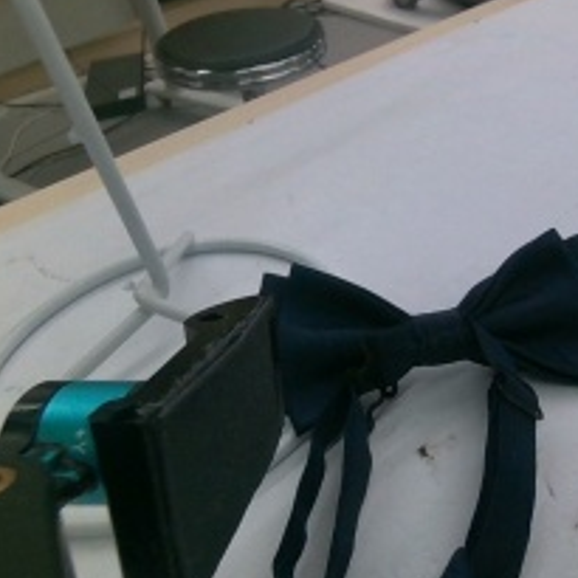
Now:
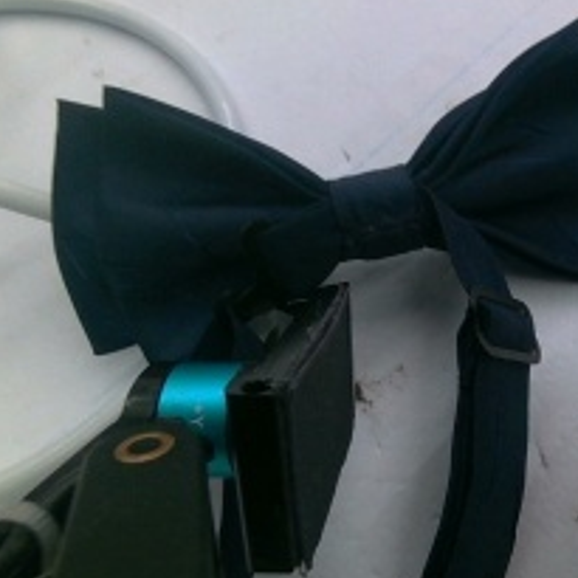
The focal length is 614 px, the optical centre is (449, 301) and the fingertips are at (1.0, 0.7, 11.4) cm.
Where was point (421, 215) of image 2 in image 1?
[465, 332]
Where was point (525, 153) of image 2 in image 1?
[527, 299]
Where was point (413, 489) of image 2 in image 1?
[458, 508]
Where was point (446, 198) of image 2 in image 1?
[482, 324]
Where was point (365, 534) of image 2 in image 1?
[428, 536]
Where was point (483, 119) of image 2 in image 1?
[499, 282]
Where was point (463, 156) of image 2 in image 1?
[490, 301]
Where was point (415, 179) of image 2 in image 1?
[462, 312]
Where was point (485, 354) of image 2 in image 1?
[503, 399]
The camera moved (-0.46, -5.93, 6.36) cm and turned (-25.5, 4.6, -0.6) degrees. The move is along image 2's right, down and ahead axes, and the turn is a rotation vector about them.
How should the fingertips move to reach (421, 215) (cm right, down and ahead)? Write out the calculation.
Same point in image 1: (465, 332)
Lens distortion: small
With the camera's turn undone = (465, 332) rotated by (25.5, -4.6, 0.6) degrees = (415, 45)
Disparity in y = 45 - 215 = -170 px
Pixels from centre = 45 - 301 = -256 px
Depth = (focal length × move down - pixels from centre × move ahead) / disparity = (614 × (-5.93) - (-256) × 6.36) / (-170) = (-3641.02 - (-1628.16)) / (-170) = -2012.86 / (-170) = 11.8 cm
Right of the camera = (x - centre x) × depth / focal length = (421 - 449) × 11.8 / 614 = -0.5 cm
Down from the camera = (y - centre y) × depth / focal length = (215 - 301) × 11.8 / 614 = -1.7 cm
From the fingertips = (right, down, depth) - fingertips = (-0.5, -1.7, 11.8) - (1.0, 0.7, 11.4) = (-1.5, -2.4, 0.4) cm
Between the fingers? no
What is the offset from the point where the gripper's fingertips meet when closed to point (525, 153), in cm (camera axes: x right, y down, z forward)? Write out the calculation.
Same point in image 1: (527, 299)
Lens distortion: small
With the camera's turn undone = (527, 299) rotated by (25.5, -4.6, 0.6) degrees = (484, 7)
Disparity in y = 7 - 153 = -146 px
Pixels from centre = 7 - 301 = -294 px
Depth = (focal length × move down - pixels from centre × move ahead) / disparity = (614 × (-5.93) - (-294) × 6.36) / (-146) = (-3641.02 - (-1869.84)) / (-146) = -1771.18 / (-146) = 12.1 cm
Right of the camera = (x - centre x) × depth / focal length = (525 - 449) × 12.1 / 614 = 1.5 cm
Down from the camera = (y - centre y) × depth / focal length = (153 - 301) × 12.1 / 614 = -2.9 cm
From the fingertips = (right, down, depth) - fingertips = (1.5, -2.9, 12.1) - (1.0, 0.7, 11.4) = (0.5, -3.6, 0.7) cm
Between the fingers? no
